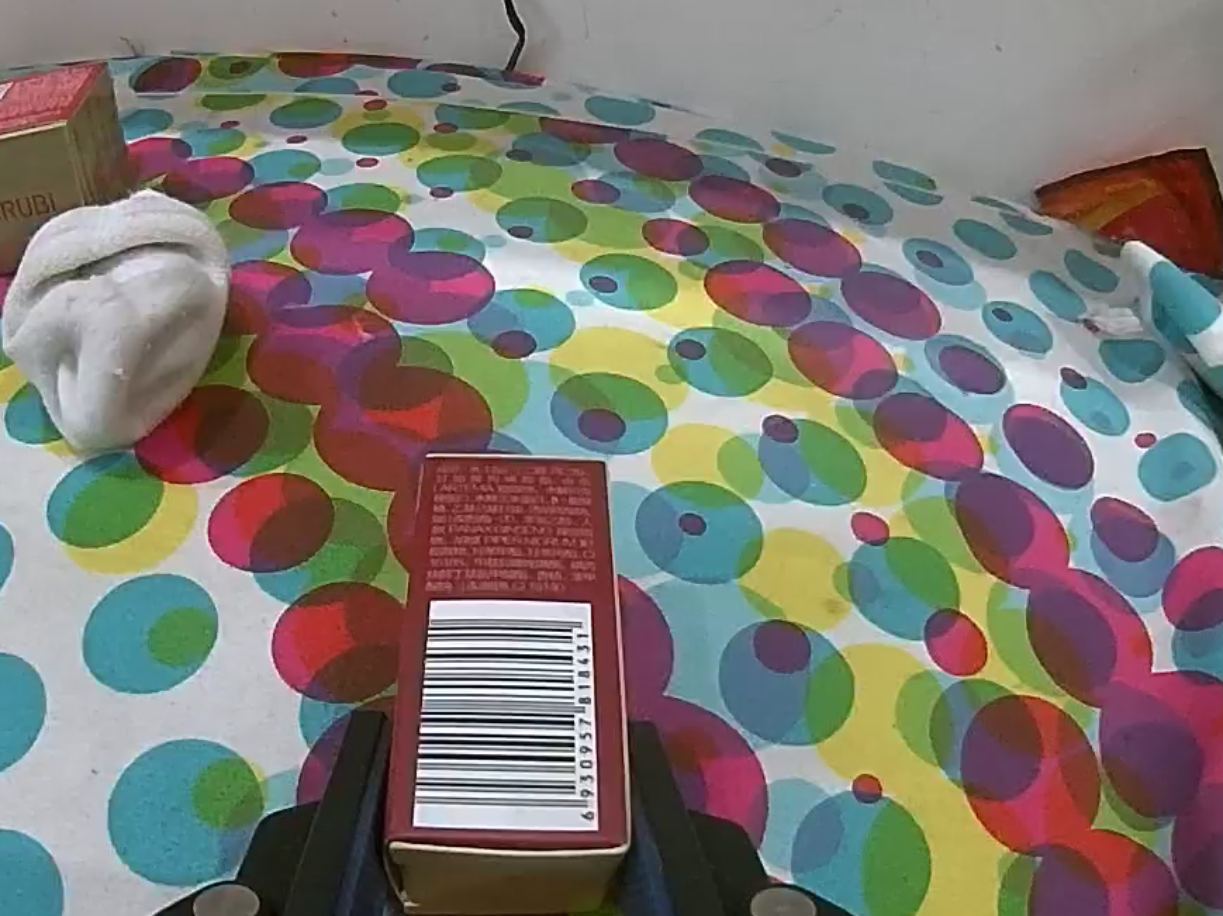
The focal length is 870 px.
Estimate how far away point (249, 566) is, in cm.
15.1
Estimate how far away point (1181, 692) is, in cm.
13.5
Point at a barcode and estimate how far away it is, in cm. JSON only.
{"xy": [504, 735], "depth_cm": 10.2}
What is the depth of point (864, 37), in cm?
24.8
